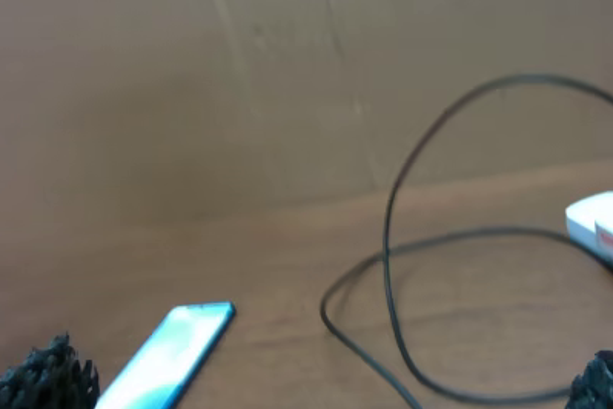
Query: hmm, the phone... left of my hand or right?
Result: Left.
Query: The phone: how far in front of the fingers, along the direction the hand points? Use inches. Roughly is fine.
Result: Around 9 inches.
